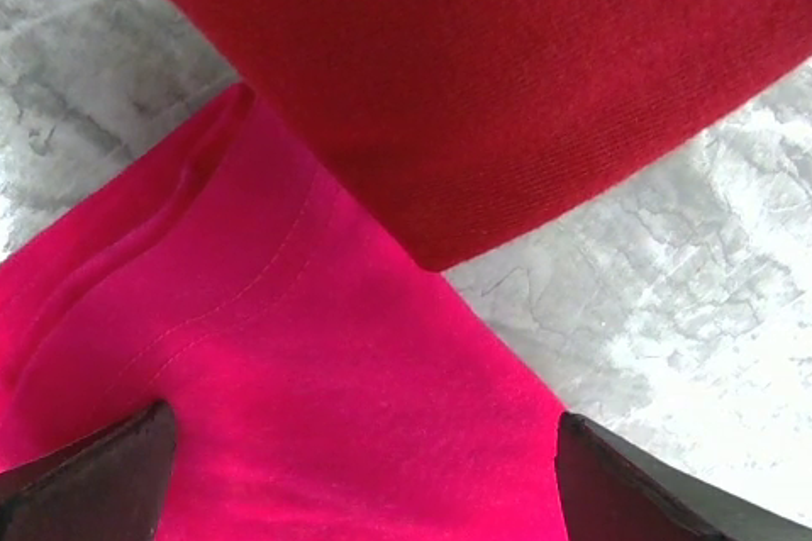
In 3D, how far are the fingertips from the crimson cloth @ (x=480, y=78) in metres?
Approximately 0.092 m

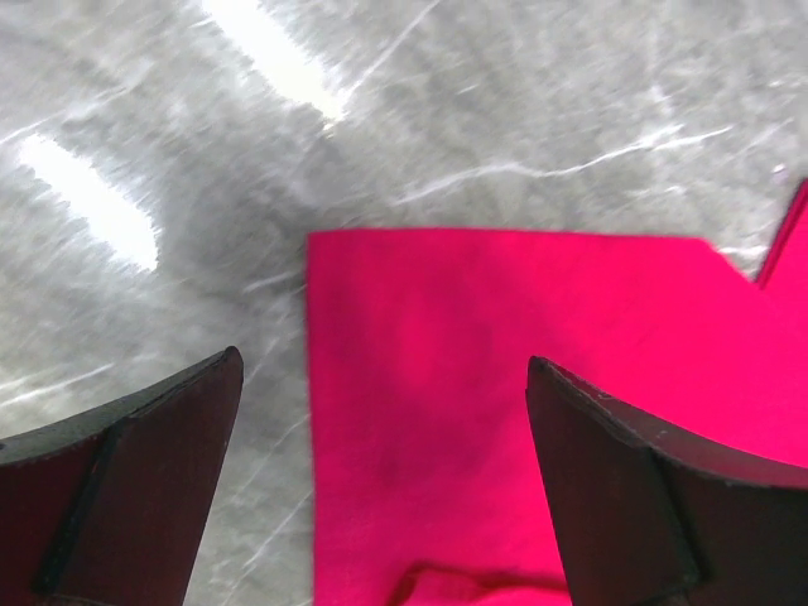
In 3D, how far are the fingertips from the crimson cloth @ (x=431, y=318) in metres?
Approximately 0.036 m

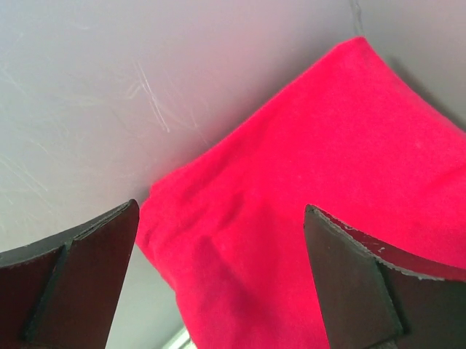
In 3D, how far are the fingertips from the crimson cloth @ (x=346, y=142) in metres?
Approximately 0.114 m

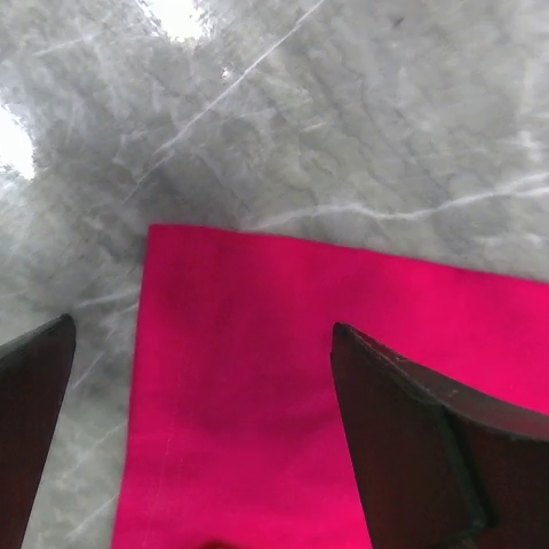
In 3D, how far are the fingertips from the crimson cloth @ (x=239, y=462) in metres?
Approximately 0.070 m

